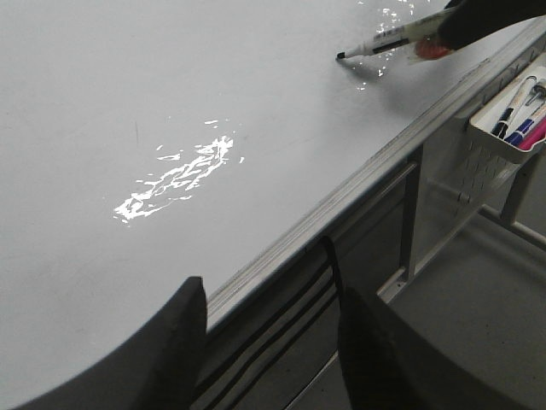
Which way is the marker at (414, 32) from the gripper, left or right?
Easy: right.
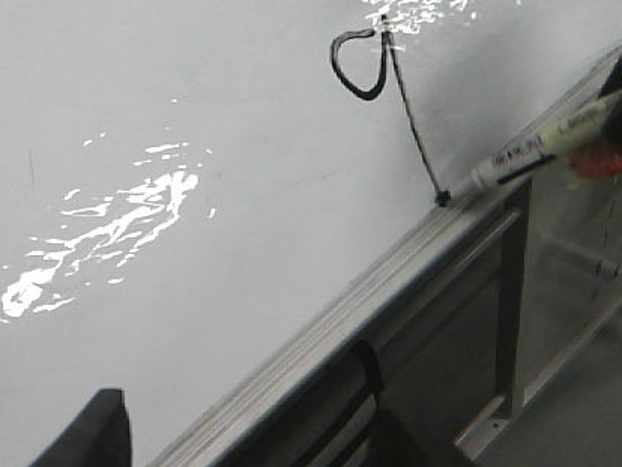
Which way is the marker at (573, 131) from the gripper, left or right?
Easy: right.
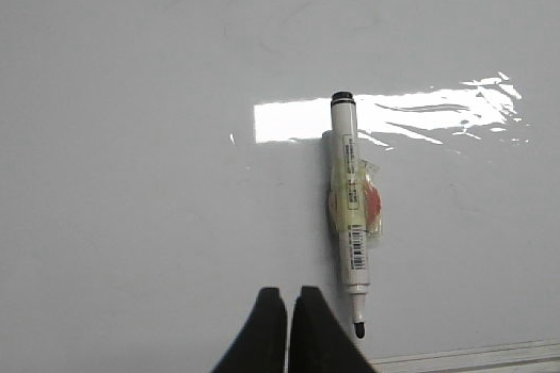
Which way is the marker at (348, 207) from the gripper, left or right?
Easy: right.
